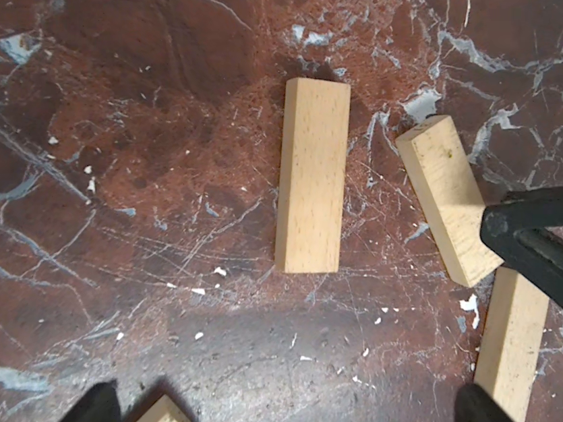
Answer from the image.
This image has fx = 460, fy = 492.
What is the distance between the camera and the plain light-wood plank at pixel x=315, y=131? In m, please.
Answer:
about 0.188m
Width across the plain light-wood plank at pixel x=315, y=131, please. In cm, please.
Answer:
about 2.7cm
